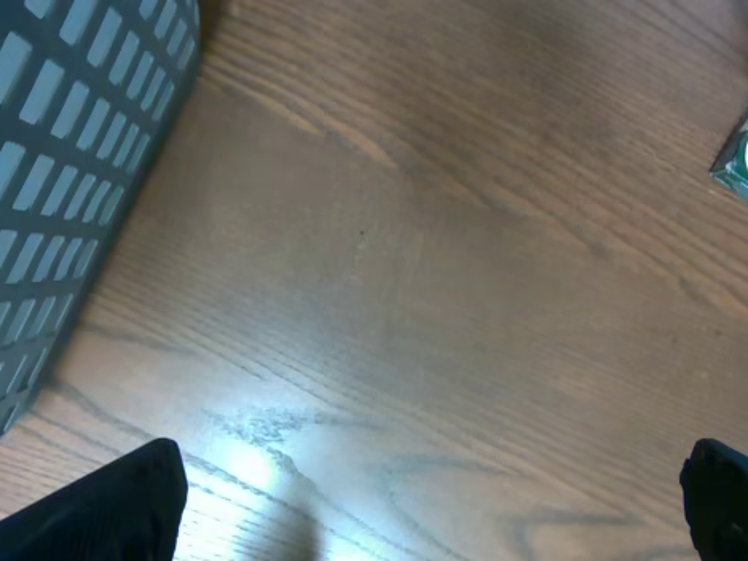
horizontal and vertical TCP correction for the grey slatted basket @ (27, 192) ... Left by 179mm, up by 10mm
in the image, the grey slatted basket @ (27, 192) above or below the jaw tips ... Above
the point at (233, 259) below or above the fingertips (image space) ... Above
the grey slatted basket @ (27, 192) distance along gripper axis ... 154mm
